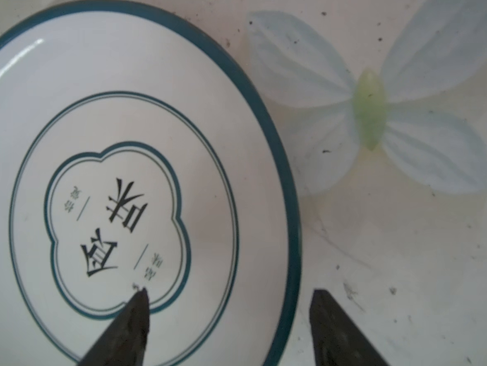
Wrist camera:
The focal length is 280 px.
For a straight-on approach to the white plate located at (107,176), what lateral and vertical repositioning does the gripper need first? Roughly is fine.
Left by 6 centimeters and up by 1 centimeter
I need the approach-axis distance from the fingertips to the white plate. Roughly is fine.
6 centimeters
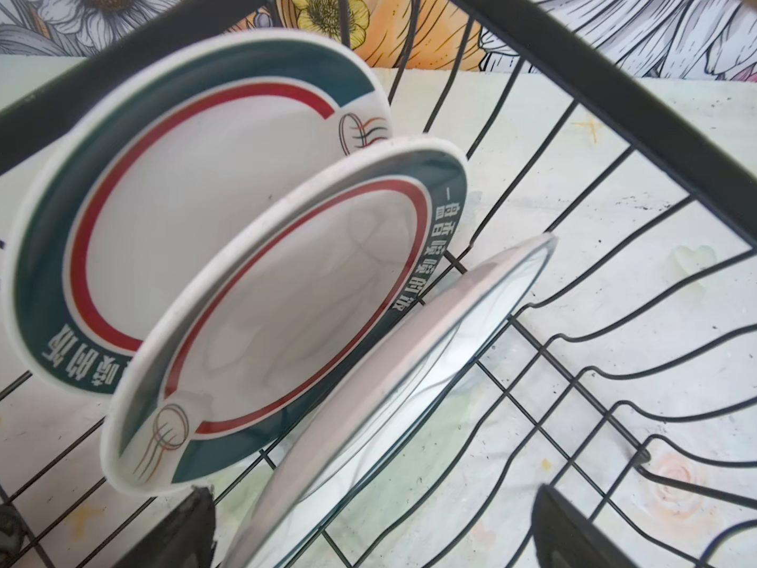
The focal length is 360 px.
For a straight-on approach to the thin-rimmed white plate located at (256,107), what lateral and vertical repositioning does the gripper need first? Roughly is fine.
Left by 4 centimeters and up by 9 centimeters
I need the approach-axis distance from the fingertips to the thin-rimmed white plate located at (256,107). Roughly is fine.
8 centimeters
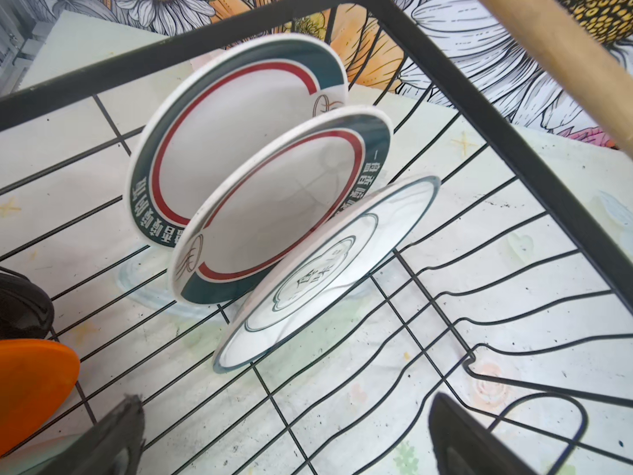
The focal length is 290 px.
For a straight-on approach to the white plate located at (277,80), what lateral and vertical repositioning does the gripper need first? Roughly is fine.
Left by 0 centimeters and up by 9 centimeters
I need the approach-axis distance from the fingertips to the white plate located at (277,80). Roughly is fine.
13 centimeters
